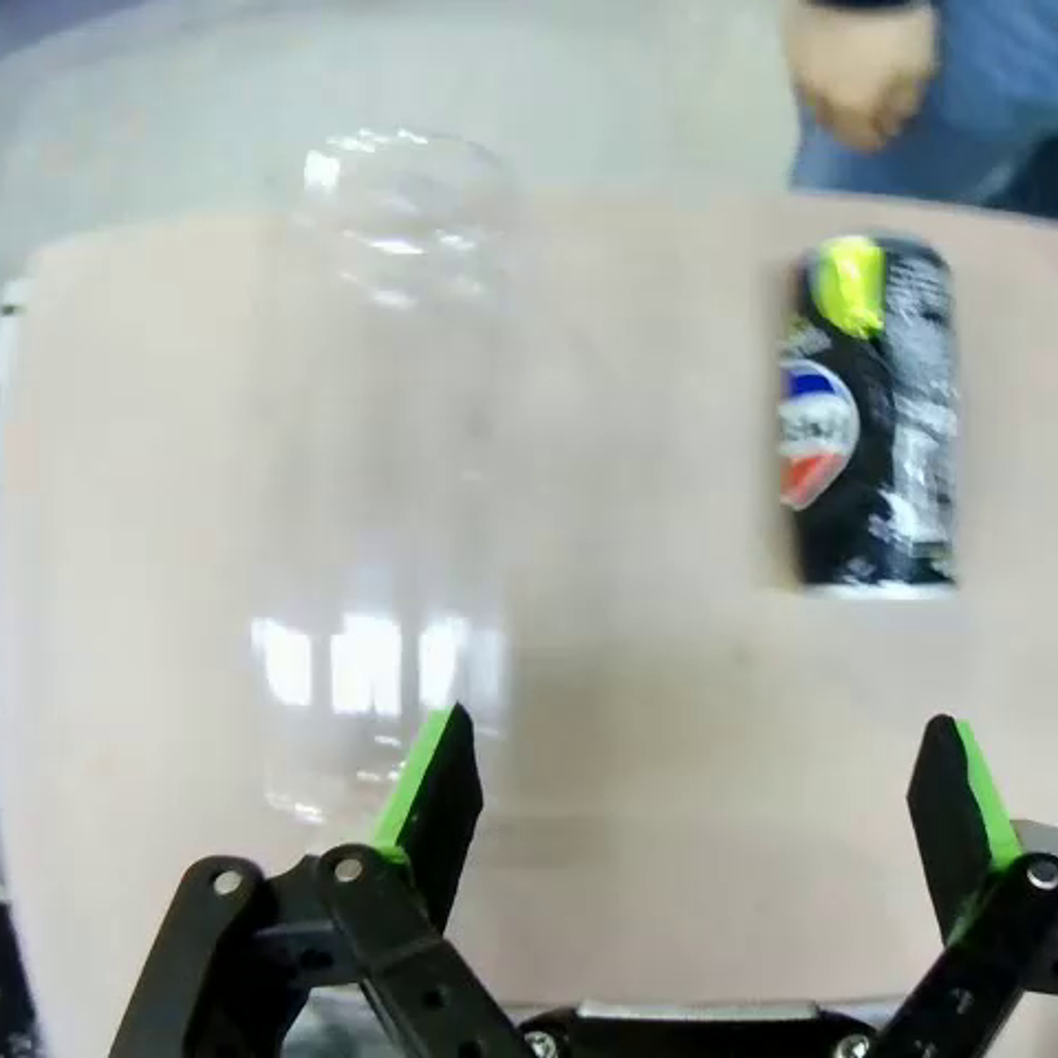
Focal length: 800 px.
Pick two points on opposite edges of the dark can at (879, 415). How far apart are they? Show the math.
True size: about 5.5 cm
Edges: (781, 415), (955, 415)
Apparent size = 955 - 781 = 174 px
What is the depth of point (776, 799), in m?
0.266
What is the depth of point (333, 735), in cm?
26.7
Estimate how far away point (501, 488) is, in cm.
27.2
